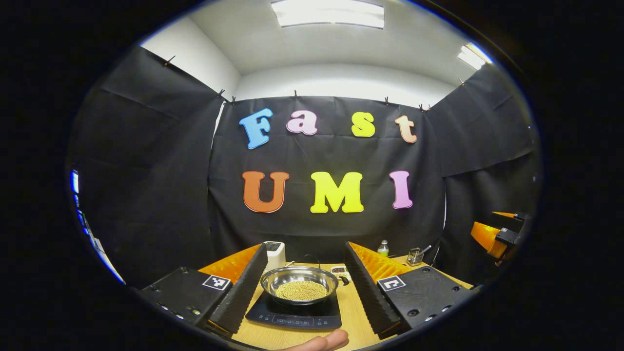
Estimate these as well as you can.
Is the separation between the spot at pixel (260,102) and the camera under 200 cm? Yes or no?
Yes
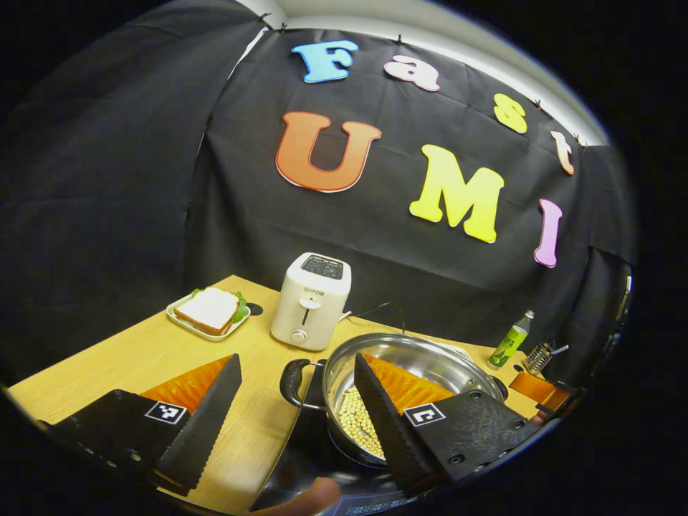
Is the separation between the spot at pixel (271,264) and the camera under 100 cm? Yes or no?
Yes
